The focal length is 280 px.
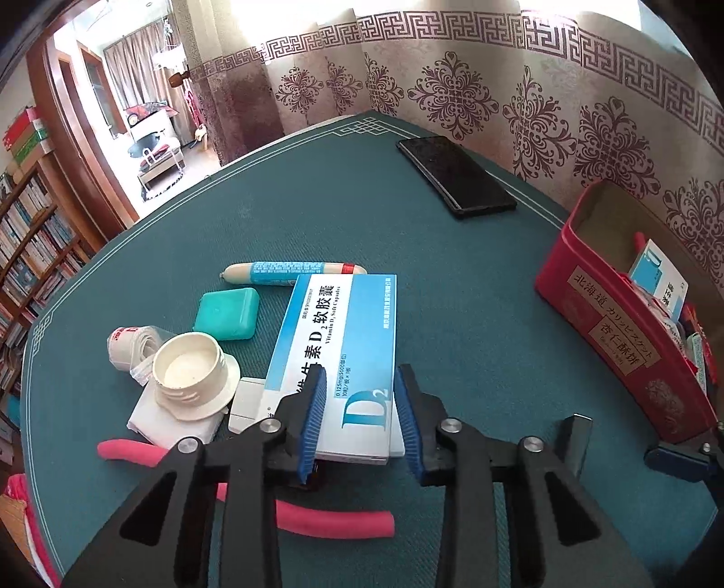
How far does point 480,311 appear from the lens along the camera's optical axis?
7.23 inches

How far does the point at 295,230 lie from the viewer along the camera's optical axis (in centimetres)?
25.1

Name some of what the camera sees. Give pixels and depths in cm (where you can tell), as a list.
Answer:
- sausage-shaped packet [294, 273]
- teal case [227, 314]: 18.5 cm
- white jar lid [192, 371]: 15.0 cm
- pink foam tube [290, 507]: 10.6 cm

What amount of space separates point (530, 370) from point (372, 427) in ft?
0.384

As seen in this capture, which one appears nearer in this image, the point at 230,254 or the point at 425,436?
the point at 425,436

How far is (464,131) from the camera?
34.9 cm

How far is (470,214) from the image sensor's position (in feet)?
0.782

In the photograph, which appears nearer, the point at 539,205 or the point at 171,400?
the point at 171,400

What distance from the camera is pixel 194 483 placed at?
0.167ft

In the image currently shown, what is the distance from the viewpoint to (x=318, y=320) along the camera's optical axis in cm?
14.6

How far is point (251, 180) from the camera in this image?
1.048 ft

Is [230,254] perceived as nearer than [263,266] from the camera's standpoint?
No

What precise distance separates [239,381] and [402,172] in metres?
0.272

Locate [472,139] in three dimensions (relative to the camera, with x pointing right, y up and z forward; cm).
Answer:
(17.7, 25.2, 34.9)

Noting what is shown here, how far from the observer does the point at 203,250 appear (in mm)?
253

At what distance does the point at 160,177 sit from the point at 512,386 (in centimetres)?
396.1

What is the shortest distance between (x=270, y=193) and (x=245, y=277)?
139mm

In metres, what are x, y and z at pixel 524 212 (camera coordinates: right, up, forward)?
(0.173, 0.094, 0.240)
